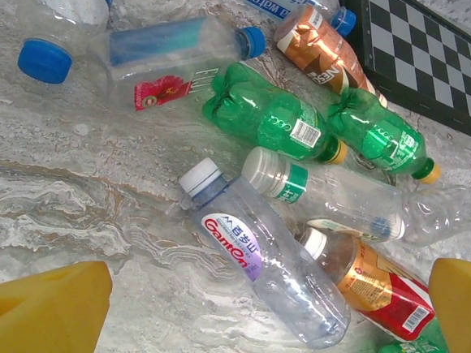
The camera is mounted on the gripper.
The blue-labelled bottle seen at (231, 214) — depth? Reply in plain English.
About 0.238 meters from the camera.
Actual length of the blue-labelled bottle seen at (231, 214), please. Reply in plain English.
Approximately 0.182 meters.
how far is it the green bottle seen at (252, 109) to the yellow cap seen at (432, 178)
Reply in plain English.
Somewhere around 0.260 meters.
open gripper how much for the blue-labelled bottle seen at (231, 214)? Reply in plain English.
About 0.048 meters.
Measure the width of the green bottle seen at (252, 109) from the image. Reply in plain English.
Just about 0.055 meters.
